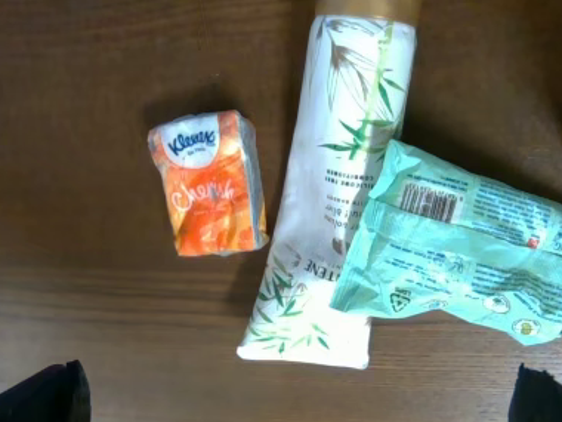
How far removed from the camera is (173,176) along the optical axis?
0.860ft

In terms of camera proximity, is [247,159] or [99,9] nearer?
[247,159]

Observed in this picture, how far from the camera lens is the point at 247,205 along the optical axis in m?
0.252

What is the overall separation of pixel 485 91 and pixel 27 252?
0.297 metres

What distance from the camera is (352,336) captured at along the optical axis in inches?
10.13

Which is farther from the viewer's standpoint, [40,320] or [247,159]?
[40,320]

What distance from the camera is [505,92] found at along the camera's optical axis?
24.3 centimetres

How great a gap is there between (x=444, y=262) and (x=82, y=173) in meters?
0.221

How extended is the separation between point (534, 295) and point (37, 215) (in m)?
0.294

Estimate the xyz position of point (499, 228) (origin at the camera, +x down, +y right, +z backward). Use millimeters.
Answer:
(8, 96, -209)

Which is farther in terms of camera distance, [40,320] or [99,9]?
[40,320]

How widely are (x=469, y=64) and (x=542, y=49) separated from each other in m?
0.034

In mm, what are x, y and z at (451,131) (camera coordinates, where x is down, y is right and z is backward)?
(-42, 90, -251)

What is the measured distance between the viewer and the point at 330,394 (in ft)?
0.953

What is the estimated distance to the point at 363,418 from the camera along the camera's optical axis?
289 mm

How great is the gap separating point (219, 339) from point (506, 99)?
8.41 inches

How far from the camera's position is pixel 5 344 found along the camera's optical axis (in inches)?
13.26

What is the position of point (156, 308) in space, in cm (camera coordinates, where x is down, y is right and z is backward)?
(6.2, -8.0, -30.6)

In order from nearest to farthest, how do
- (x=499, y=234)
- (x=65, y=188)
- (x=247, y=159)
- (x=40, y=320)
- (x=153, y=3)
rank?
1. (x=499, y=234)
2. (x=247, y=159)
3. (x=153, y=3)
4. (x=65, y=188)
5. (x=40, y=320)

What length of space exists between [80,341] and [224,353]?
0.102 metres

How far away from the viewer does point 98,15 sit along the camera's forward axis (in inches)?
11.11

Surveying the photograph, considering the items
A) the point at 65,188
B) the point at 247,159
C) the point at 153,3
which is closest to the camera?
the point at 247,159

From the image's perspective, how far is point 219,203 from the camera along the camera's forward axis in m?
0.257
